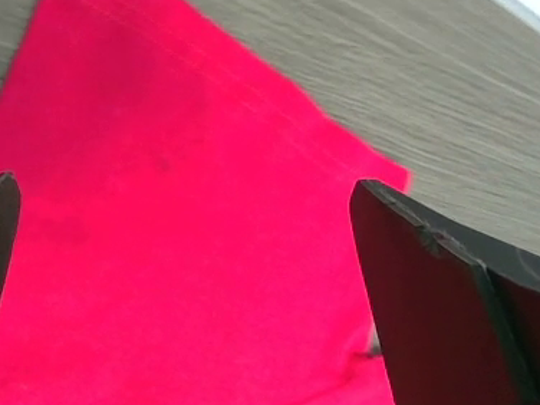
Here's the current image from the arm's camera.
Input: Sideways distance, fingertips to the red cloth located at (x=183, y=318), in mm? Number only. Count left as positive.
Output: +4
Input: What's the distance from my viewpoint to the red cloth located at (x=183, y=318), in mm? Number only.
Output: 220
